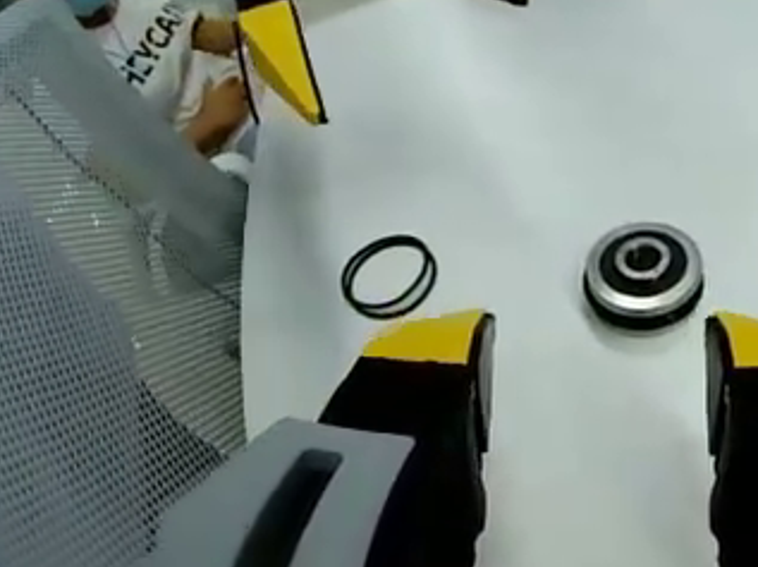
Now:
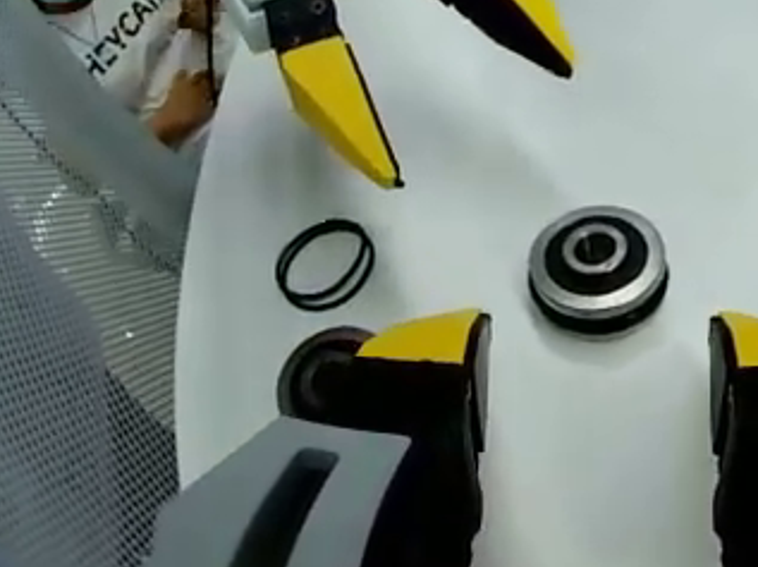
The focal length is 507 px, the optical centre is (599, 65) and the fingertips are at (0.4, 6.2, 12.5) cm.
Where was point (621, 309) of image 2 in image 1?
[663, 310]
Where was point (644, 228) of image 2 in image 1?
[683, 241]
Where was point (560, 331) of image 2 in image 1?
[611, 328]
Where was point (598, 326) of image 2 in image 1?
[643, 324]
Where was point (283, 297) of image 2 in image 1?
[349, 307]
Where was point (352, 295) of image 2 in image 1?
[417, 305]
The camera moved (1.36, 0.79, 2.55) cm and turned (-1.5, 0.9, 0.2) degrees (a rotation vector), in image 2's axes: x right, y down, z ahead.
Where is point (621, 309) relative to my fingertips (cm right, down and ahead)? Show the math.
Same point in image 1: (663, 310)
Lens distortion: too large to triangulate
Estimated depth ≈ 13.0 cm
Right of the camera ≈ 0.6 cm
Down from the camera ≈ 6.8 cm
From the fingertips = (right, down, depth) - fingertips = (0.6, 6.8, 13.0) - (0.4, 6.2, 12.5) = (0.2, 0.6, 0.5) cm
Between the fingers? yes
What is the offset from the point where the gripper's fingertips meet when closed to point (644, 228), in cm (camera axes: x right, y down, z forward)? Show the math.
Same point in image 1: (683, 241)
Lens distortion: too large to triangulate
Estimated depth ≈ 15.0 cm
Right of the camera ≈ 1.4 cm
Down from the camera ≈ 5.0 cm
From the fingertips = (right, down, depth) - fingertips = (1.4, 5.0, 15.0) - (0.4, 6.2, 12.5) = (1.0, -1.2, 2.5) cm
Between the fingers? no
